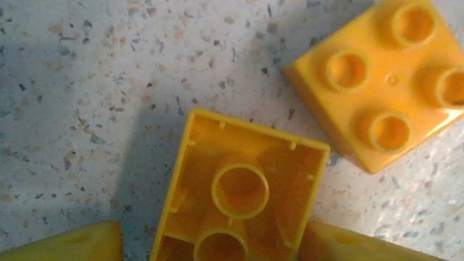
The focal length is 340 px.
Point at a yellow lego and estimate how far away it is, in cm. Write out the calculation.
Pixel: (392, 78)
Endpoints: (348, 23), (426, 138)
Apparent size = sqrt((426 - 348)^2 + (138 - 23)^2) = 139 px
Physical size ≈ 3.0 cm
Depth = focal length * physical size / apparent size = 340 * 3.0 / 139 = 7.3 cm
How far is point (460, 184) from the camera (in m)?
0.092
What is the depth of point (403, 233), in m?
0.095
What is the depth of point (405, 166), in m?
0.093
